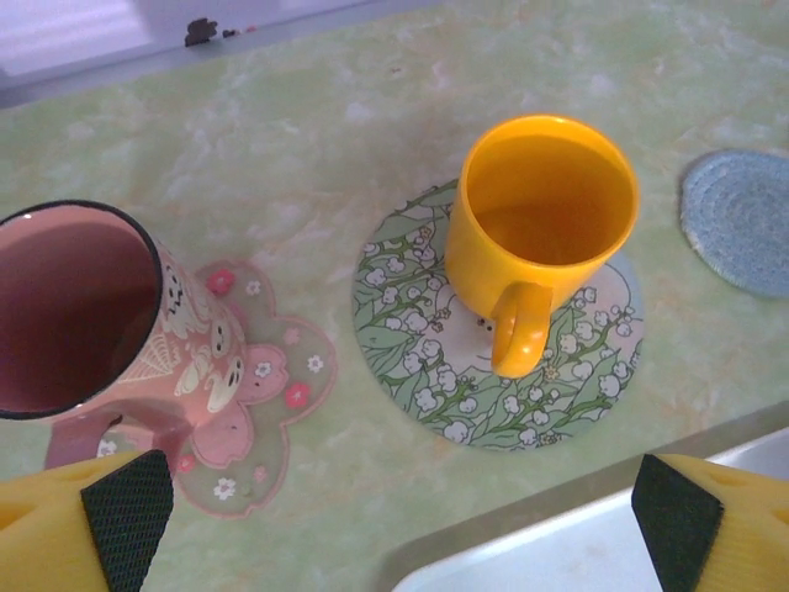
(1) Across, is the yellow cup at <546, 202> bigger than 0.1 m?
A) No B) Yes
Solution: A
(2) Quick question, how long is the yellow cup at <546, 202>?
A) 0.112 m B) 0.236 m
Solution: A
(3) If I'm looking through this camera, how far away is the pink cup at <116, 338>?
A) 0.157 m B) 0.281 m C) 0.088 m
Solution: B
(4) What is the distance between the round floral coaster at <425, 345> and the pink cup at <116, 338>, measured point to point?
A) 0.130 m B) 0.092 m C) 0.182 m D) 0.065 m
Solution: C
